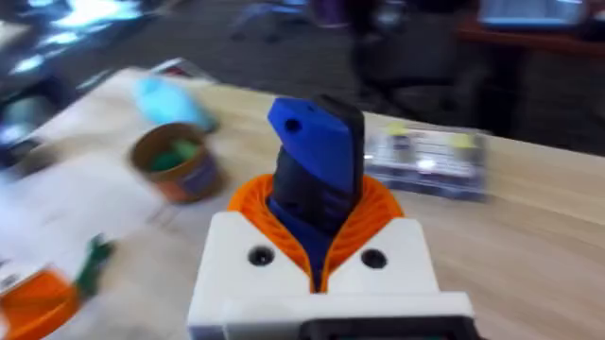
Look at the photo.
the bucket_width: 15.1 cm
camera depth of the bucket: 59.5 cm
